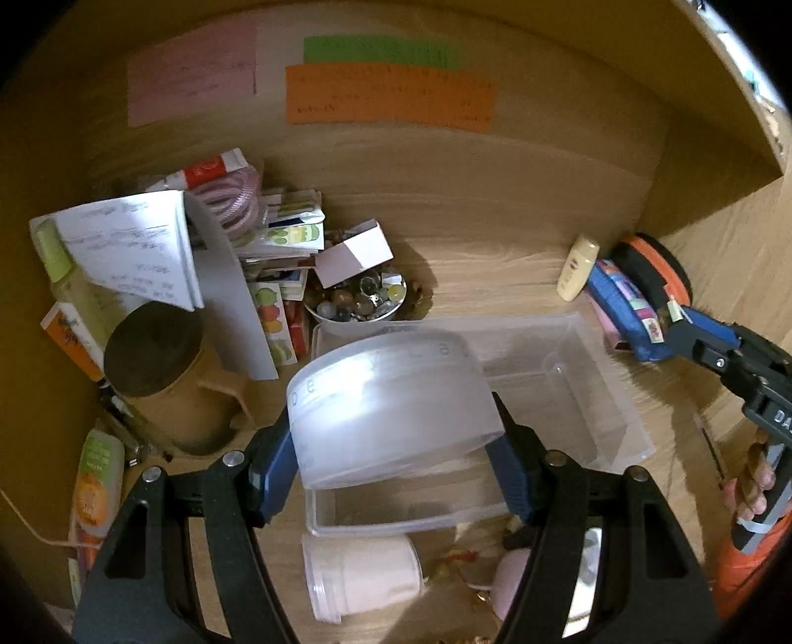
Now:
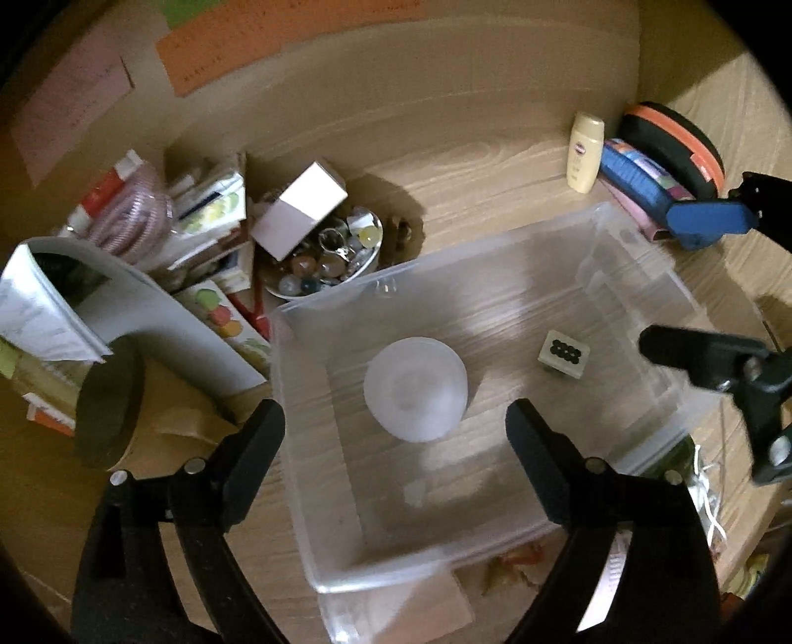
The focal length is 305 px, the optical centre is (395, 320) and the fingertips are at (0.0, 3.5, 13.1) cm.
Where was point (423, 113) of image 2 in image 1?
[461, 208]
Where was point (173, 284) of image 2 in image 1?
[248, 274]
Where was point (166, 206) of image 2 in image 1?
[263, 212]
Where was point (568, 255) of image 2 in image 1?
[539, 346]
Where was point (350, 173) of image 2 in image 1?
[392, 237]
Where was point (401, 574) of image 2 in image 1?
[374, 531]
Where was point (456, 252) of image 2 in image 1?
[453, 323]
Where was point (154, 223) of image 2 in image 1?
[247, 220]
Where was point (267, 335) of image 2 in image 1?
[295, 341]
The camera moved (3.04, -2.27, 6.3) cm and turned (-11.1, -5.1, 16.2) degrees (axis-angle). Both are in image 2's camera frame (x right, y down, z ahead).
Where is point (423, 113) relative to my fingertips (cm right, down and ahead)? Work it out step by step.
Match in image 1: (461, 208)
Lens distortion: too large to triangulate
Depth by eye ≈ 22.7 cm
Right of the camera ≈ 2.5 cm
Down from the camera ≈ -18.5 cm
Offset = (right, down, depth) - fingertips = (2.5, -18.5, 22.7) - (0.0, 3.5, 13.1) = (2.5, -22.0, 9.6) cm
Between the fingers? no
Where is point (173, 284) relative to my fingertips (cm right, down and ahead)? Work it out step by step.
Match in image 1: (248, 274)
Lens distortion: too large to triangulate
Depth by eye ≈ 14.5 cm
Right of the camera ≈ -13.2 cm
Down from the camera ≈ -2.2 cm
Offset = (right, down, depth) - fingertips = (-13.2, -2.2, 14.5) - (0.0, 3.5, 13.1) = (-13.2, -5.7, 1.4) cm
Between the fingers? no
